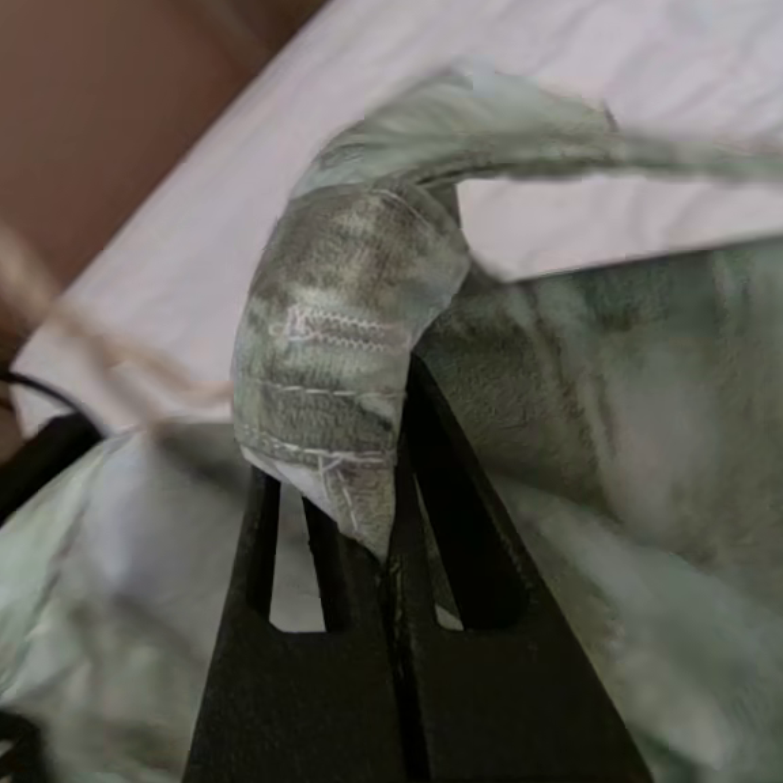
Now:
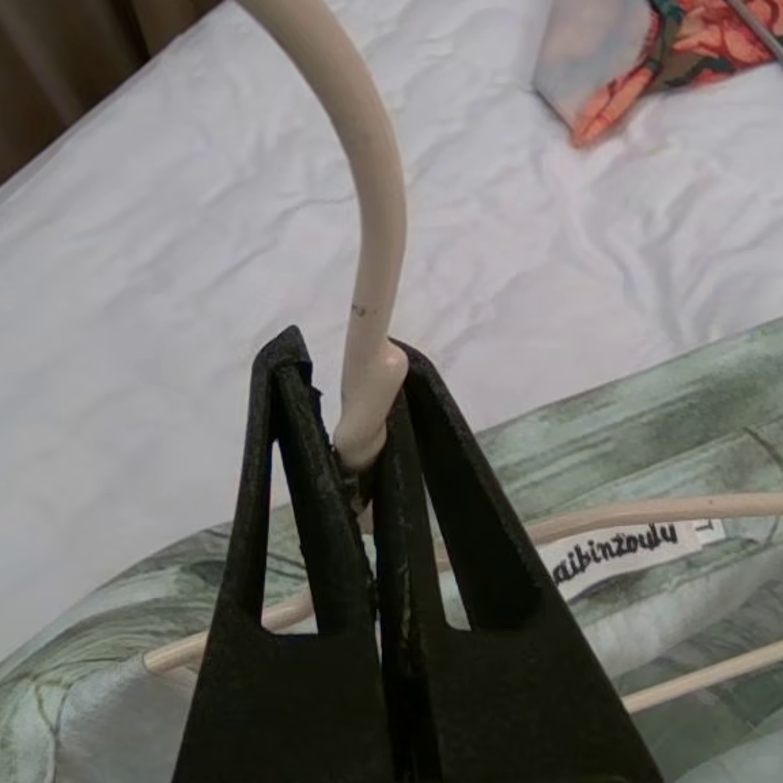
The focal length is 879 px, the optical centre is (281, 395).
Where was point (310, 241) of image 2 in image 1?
[604, 39]
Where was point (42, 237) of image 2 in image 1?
[335, 71]
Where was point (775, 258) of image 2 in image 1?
out of view
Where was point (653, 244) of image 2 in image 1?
out of view
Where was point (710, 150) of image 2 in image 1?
out of view
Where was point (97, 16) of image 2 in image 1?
out of view
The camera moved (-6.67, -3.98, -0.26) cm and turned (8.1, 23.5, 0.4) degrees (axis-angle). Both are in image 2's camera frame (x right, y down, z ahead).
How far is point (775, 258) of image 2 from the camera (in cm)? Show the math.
Match in image 1: out of view, so can't triangulate
Estimated depth ≈ 58.3 cm
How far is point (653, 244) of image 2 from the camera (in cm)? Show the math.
Match in image 1: out of view, so can't triangulate
Estimated depth ≈ 61.8 cm
